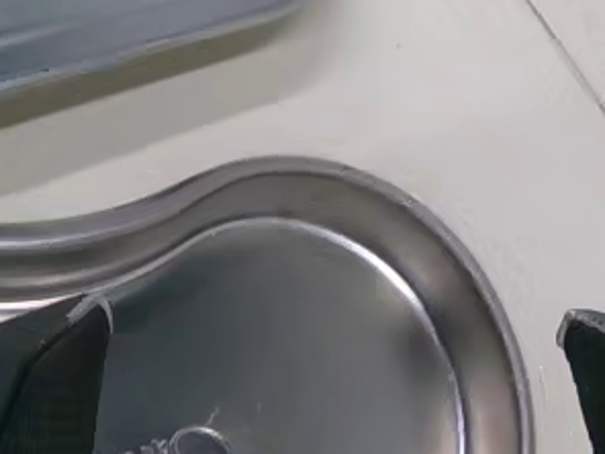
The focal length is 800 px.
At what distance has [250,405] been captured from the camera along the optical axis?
174 millimetres

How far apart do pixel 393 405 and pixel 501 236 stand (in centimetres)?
6.1

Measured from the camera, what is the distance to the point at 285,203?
18.5 cm

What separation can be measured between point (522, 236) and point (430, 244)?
37 millimetres

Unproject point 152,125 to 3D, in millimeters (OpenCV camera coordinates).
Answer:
(-36, -24, 193)

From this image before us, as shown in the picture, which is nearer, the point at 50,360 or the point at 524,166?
the point at 50,360

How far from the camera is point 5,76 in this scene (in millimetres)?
167

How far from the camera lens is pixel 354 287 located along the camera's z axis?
0.19 m

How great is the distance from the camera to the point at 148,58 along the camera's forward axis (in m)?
0.20

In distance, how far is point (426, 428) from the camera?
0.19 m

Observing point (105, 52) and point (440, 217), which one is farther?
point (440, 217)

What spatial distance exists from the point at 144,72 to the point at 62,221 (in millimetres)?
53

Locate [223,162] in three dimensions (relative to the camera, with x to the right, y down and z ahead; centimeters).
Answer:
(-2.0, -1.5, 19.6)

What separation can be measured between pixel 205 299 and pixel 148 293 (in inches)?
0.55

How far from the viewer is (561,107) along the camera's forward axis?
9.85 inches

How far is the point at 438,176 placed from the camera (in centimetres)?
21.9

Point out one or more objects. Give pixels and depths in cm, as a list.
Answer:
- dish (240, 452): 16.9 cm
